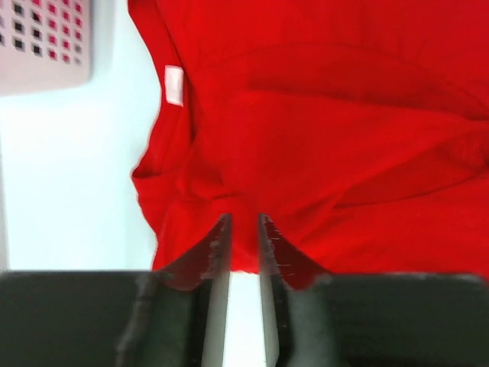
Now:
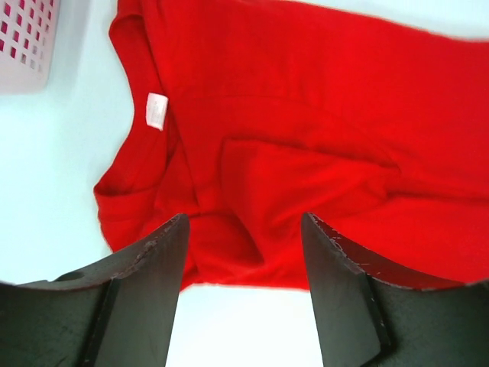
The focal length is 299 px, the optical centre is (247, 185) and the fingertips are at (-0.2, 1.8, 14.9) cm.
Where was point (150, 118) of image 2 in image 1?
[168, 95]
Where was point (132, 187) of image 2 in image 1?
[161, 168]
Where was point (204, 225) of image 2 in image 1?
[233, 206]
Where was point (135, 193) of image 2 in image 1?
[164, 173]
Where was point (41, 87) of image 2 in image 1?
[85, 78]
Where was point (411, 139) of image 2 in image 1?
out of view
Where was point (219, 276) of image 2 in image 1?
[247, 263]
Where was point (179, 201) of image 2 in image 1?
[202, 180]
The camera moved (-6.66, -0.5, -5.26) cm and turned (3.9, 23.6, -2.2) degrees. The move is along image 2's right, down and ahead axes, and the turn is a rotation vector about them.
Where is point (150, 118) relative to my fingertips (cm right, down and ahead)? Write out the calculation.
In image 1: (168, 95)
Lens distortion: small
Without the rotation = (168, 95) rotated by (-3.9, -23.6, 2.2) degrees = (18, 93)
Parallax in x = 18 - 150 = -132 px
Pixels from centre = 18 - 247 = -229 px
Depth = (focal length · move right - pixels from centre · move ahead) / parallax = (299 · (-6.66) - (-229) · (-5.26)) / (-132) = (-1991.34 - 1204.54) / (-132) = -3195.88 / (-132) = 24.2 cm
Right of the camera = (x - centre x) · depth / focal length = (150 - 247) · 24.2 / 299 = -7.9 cm
Down from the camera = (y - centre y) · depth / focal length = (118 - 185) · 24.2 / 299 = -5.4 cm
From the fingertips = (right, down, depth) - fingertips = (-7.9, -5.4, 24.2) - (-0.2, 1.8, 14.9) = (-7.7, -7.2, 9.3) cm
Would the fingertips close on that exact spot? no
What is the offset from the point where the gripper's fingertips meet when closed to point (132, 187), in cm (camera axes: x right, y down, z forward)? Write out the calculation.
In image 1: (161, 168)
Lens distortion: small
Without the rotation = (161, 168) rotated by (-3.9, -23.6, 2.2) degrees = (0, 180)
Parallax in x = 0 - 132 = -132 px
Pixels from centre = 0 - 247 = -247 px
Depth = (focal length · move right - pixels from centre · move ahead) / parallax = (299 · (-6.66) - (-247) · (-5.26)) / (-132) = (-1991.34 - 1299.22) / (-132) = -3290.56 / (-132) = 24.9 cm
Right of the camera = (x - centre x) · depth / focal length = (132 - 247) · 24.9 / 299 = -9.6 cm
Down from the camera = (y - centre y) · depth / focal length = (187 - 185) · 24.9 / 299 = 0.2 cm
From the fingertips = (right, down, depth) - fingertips = (-9.6, 0.2, 24.9) - (-0.2, 1.8, 14.9) = (-9.4, -1.6, 10.0) cm
Would the fingertips close on that exact spot? no
